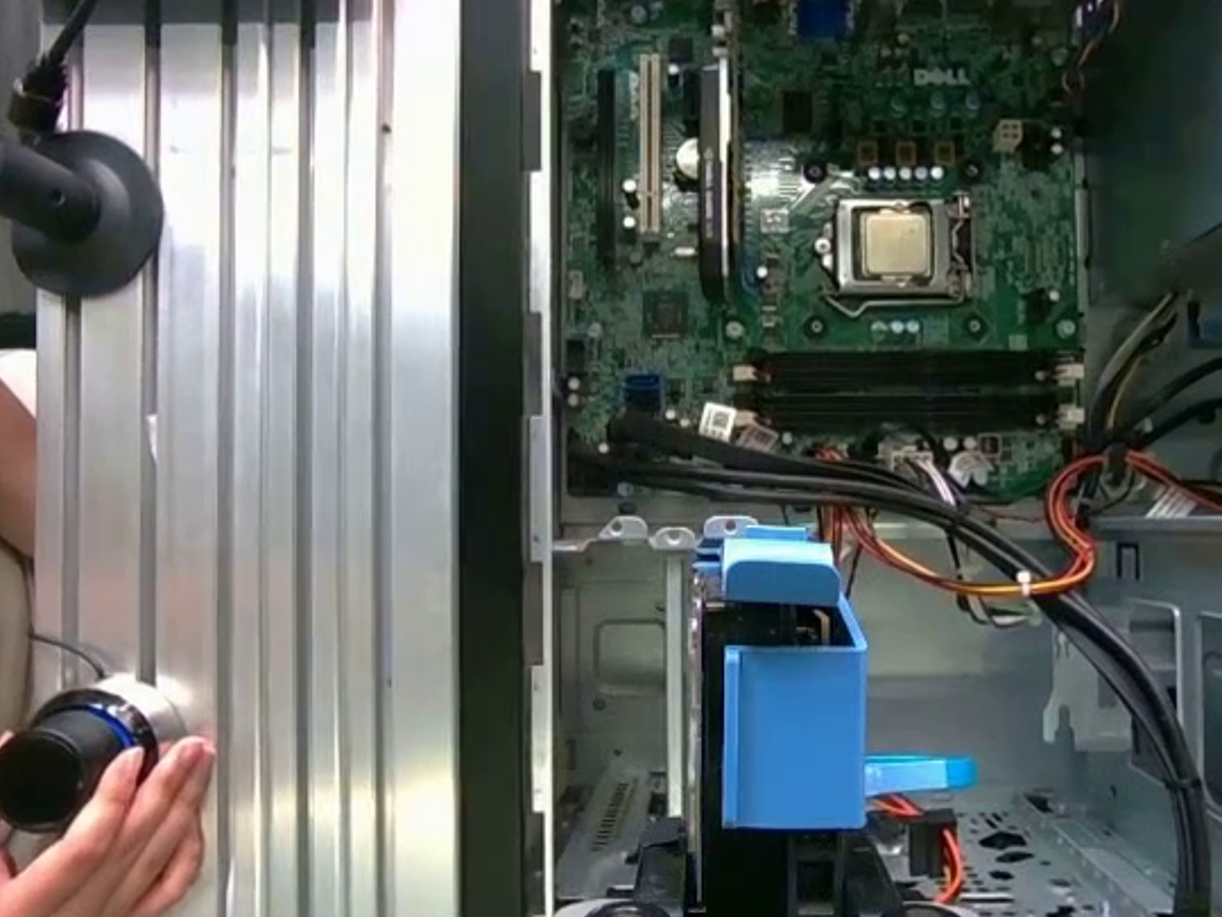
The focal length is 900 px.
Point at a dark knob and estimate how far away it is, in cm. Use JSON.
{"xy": [50, 768], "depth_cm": 39.2}
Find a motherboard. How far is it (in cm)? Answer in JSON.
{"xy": [824, 218], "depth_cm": 42.4}
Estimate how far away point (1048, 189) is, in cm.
42.4
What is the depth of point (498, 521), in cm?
26.7
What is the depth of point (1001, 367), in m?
0.418
